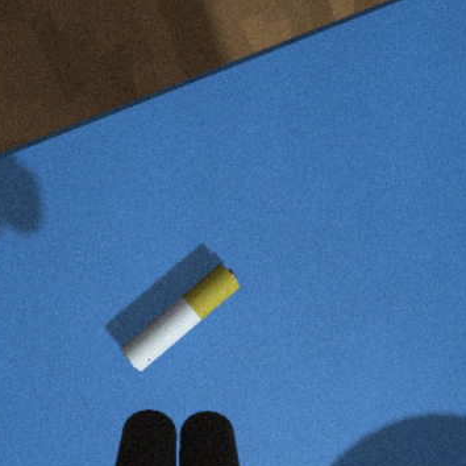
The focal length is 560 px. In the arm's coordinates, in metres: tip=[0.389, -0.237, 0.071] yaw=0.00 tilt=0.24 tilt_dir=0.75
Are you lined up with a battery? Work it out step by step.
Battery: at (181, 317)
Where the gripper would land: (148, 374)
Gap right in the picture ~ 0.009 m
Gap up in the picture ~ 0.022 m
Picture right, in the arm's axes = (cos(yaw), sin(yaw)) = (cos(0.00), sin(0.00)) = (1.000, 0.000)
Picture up, in the arm's axes = (-sin(yaw), cos(yaw)) = (0.000, 1.000)
Move = gap right * picture right + gap up * picture up = 0.009 * (1.000, 0.000) + 0.022 * (0.000, 1.000) = (0.009, 0.022) m
Goal = tip + move = (0.389, -0.237) + (0.009, 0.022) = (0.398, -0.215) m
Distance to move = sqrt(0.009**2 + 0.022**2) = 0.024 m
Lined up (within 0.02 m)? 0.024 >= 0.02, so no
